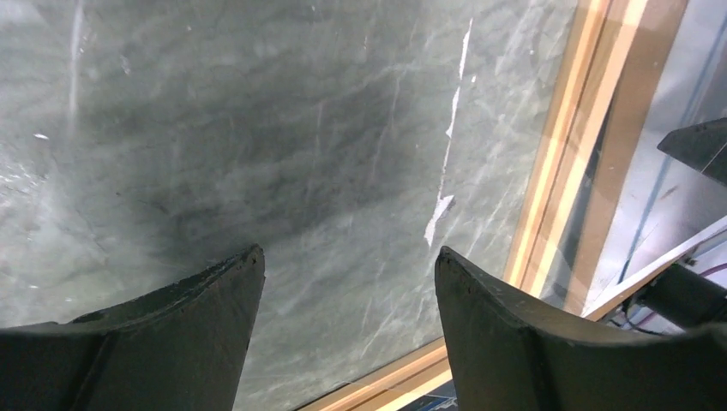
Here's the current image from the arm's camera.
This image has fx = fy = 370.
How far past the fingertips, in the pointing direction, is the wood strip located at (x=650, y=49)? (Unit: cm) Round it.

13 cm

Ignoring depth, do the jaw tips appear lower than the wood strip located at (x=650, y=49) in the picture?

yes

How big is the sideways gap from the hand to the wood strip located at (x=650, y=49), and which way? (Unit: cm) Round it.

17 cm to the right

